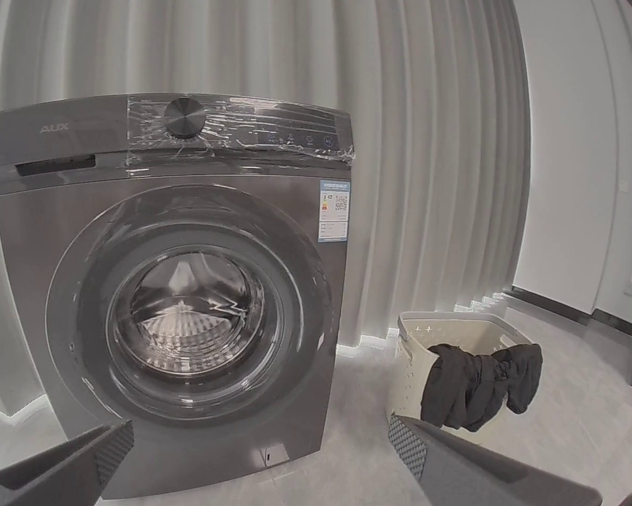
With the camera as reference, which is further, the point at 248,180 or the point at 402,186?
the point at 402,186

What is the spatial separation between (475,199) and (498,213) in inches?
15.77

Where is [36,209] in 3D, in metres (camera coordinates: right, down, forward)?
(-0.380, -0.074, 0.259)

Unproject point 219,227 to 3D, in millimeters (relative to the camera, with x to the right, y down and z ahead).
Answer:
(-137, -39, 382)

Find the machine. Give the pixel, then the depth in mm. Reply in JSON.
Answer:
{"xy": [170, 227], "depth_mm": 345}

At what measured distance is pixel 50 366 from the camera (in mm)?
292

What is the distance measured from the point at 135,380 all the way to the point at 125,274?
8.04 inches

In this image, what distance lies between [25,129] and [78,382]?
1.290 ft

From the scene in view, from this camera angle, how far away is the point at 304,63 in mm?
894

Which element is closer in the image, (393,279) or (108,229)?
(108,229)

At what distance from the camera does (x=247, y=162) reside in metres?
0.407

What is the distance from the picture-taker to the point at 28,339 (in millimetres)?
271

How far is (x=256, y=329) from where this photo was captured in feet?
1.736

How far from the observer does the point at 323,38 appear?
2.839 feet

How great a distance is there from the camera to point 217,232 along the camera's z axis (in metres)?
0.384

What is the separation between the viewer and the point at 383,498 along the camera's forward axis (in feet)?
1.775

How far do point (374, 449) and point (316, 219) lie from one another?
69.4 cm

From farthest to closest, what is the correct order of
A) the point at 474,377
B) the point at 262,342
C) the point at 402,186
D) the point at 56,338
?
the point at 402,186
the point at 474,377
the point at 262,342
the point at 56,338
